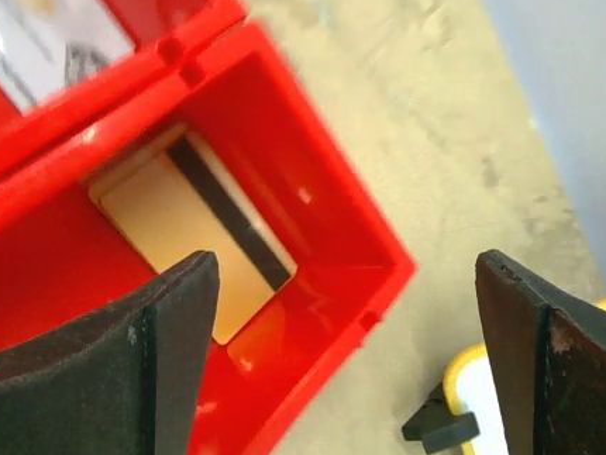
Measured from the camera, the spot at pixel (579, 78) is 37.3 centimeters away.
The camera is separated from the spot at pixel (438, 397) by 31.2 centimeters.
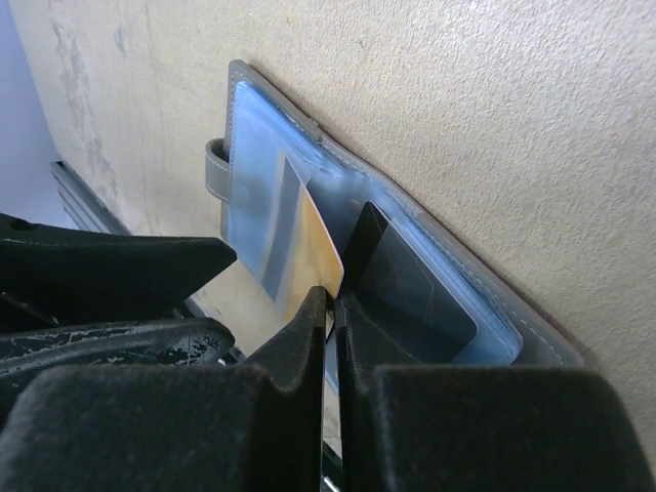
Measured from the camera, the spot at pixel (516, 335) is 10.7 centimeters away.
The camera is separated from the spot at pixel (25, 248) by 14.7 centimeters.
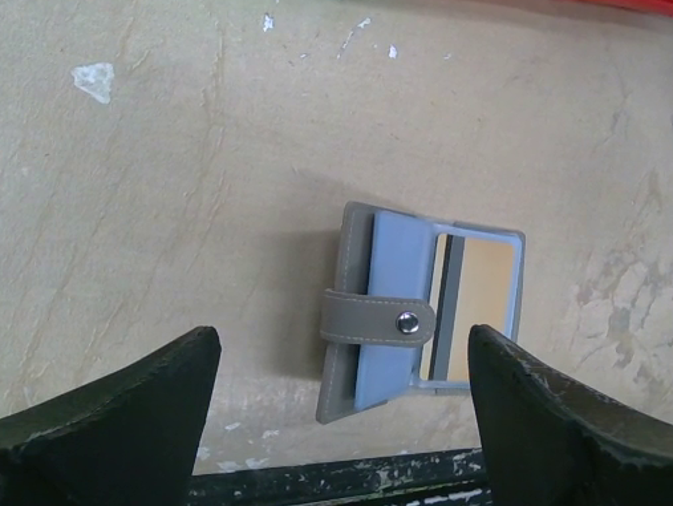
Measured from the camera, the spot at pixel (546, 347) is 34.7 centimeters away.
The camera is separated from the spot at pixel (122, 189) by 23.6 centimeters.
